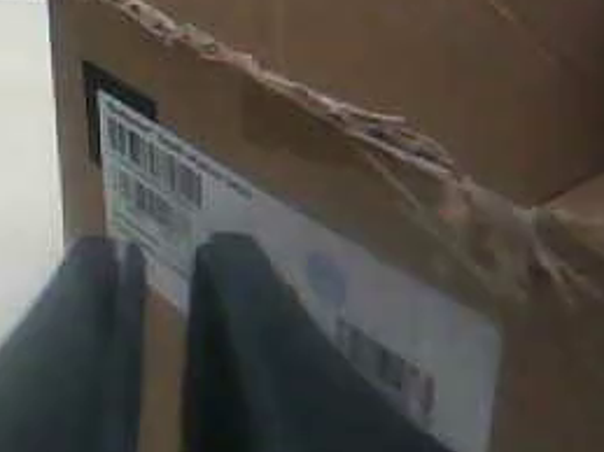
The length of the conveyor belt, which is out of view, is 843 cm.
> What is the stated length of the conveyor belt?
The stated length of the conveyor belt is 843 cm.
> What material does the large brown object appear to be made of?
It appears to be made of cardboard.
> Which of the two, point (x=581, y=159) or the white barcode label at (x=364, y=299), is further from the camera? Format: JSON
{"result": "point (x=581, y=159)"}
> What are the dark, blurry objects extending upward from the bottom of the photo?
They appear to be the fingers of the gripper.
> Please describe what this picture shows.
The picture shows a close view of a brown cardboard box with a torn edge, clear tape and white printed labelling, with dark gripper fingers in the foreground.
